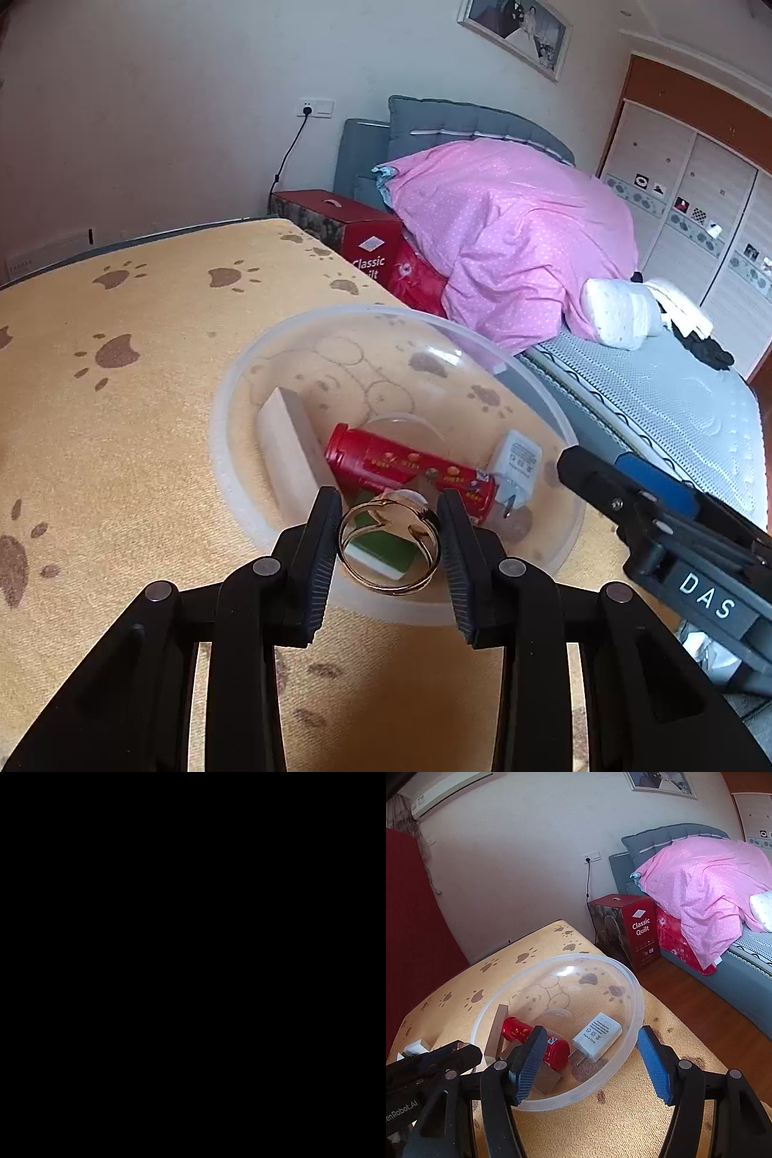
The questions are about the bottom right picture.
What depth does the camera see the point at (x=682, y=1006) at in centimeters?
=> 93.8
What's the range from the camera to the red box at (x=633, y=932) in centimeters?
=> 121.5
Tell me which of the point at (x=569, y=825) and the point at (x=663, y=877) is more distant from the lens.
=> point at (x=569, y=825)
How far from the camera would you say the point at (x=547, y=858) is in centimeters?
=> 136.3
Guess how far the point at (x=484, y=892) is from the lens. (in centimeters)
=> 133.0
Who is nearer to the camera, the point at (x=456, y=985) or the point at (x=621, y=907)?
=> point at (x=456, y=985)
